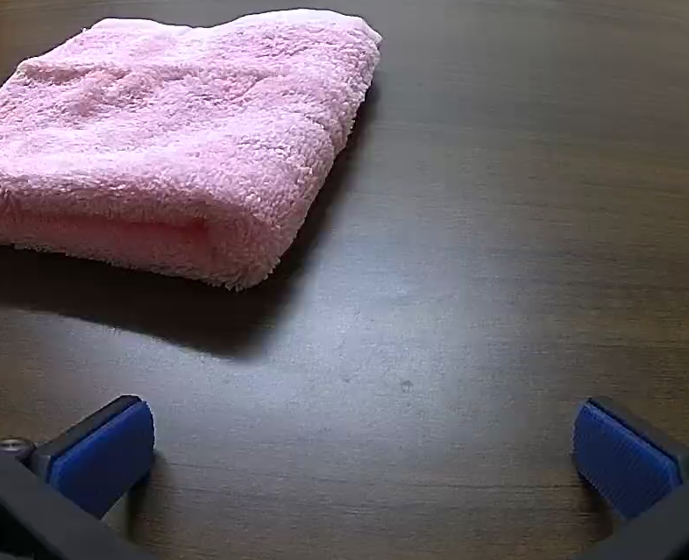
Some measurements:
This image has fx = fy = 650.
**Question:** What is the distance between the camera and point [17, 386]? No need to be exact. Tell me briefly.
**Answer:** Approximately 17 centimeters.

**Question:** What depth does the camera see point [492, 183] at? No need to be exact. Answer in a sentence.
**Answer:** That's 24 centimeters.

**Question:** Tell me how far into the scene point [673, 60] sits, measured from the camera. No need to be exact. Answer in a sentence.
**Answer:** The depth is 35 centimeters.

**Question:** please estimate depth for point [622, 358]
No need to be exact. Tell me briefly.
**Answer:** Close to 17 centimeters.

